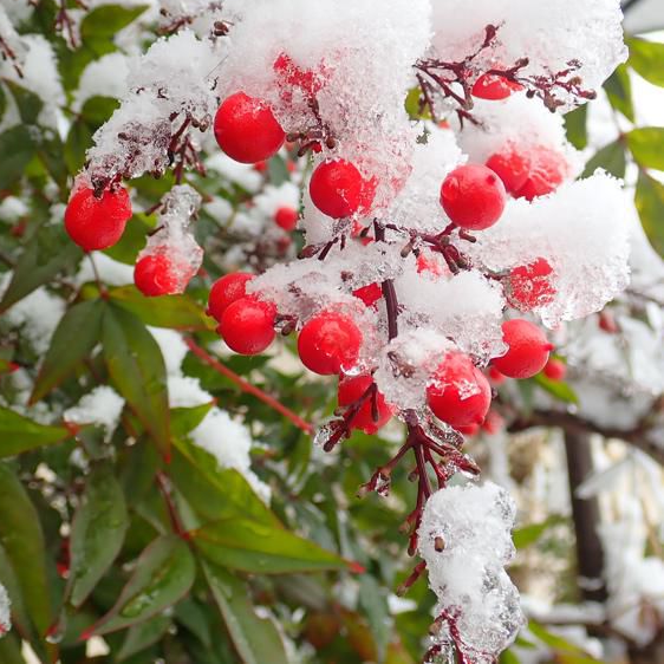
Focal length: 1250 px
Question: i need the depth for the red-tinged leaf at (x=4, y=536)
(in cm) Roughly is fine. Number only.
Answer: 20

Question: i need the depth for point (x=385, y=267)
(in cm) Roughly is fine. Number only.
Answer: 15

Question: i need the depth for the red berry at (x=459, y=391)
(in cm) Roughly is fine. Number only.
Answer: 14

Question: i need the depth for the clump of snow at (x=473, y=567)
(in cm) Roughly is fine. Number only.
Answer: 14

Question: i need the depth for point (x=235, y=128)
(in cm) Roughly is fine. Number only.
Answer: 14

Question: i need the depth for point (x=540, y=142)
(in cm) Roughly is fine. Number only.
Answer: 16

